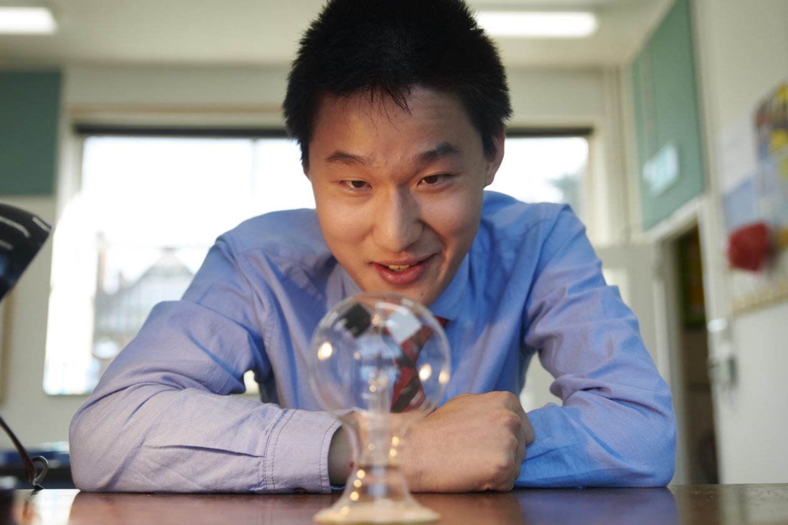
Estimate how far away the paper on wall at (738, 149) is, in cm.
344.9
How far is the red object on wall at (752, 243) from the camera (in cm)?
314.3
